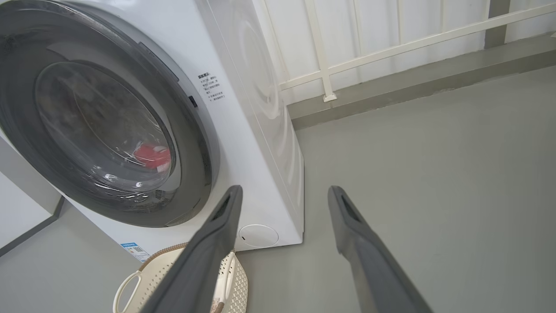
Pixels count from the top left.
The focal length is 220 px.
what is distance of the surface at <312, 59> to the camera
Approx. 115.0 centimeters.
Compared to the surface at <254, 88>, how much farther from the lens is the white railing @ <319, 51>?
Approx. 60.7 centimeters.
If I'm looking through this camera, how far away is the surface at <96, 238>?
Approx. 102.3 centimeters.
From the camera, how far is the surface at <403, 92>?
Approx. 105.1 centimeters.
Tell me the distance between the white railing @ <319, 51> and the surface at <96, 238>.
Approx. 144.2 centimeters.
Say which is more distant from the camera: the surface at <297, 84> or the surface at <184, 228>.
The surface at <297, 84>.
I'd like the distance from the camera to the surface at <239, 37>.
Approx. 45.1 centimeters.
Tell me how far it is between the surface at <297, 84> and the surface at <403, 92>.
Approx. 53.2 centimeters.
